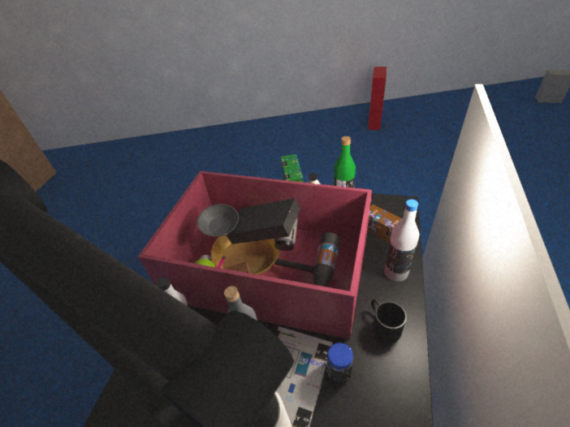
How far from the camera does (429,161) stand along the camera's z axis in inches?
102.53

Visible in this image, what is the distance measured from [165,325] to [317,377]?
0.673 metres

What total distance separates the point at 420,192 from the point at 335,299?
1.740 metres

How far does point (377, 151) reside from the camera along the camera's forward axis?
2.752 meters

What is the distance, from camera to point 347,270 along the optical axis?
114.3 centimetres

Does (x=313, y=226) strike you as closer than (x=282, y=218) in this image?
No

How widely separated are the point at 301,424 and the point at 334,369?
0.486 ft

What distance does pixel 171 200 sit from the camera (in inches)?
99.31

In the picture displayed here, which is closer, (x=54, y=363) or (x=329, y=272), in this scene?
(x=329, y=272)

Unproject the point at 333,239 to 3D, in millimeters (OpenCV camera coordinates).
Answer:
(148, 79, 1063)

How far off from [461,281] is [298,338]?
497 millimetres

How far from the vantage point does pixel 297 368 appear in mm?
913

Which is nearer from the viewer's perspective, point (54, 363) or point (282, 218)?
point (282, 218)

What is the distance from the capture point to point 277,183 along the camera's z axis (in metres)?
1.170

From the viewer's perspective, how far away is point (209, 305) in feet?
3.498

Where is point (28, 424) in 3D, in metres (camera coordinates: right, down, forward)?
(-1.105, 0.914, 1.503)

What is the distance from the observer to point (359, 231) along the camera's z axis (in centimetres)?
122.1
